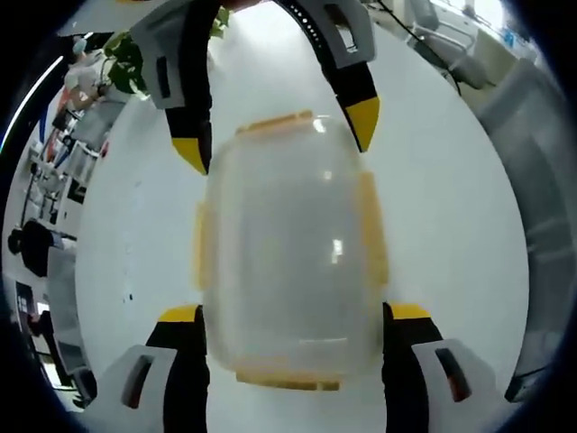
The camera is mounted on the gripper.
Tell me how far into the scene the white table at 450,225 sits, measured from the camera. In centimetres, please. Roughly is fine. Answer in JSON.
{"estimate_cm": 15}
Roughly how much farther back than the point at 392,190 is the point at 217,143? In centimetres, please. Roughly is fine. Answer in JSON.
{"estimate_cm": 8}
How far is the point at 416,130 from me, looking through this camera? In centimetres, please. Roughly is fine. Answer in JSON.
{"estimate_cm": 18}
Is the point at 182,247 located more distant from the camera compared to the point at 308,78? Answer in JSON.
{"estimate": false}
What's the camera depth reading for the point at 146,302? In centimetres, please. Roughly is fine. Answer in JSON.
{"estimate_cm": 21}
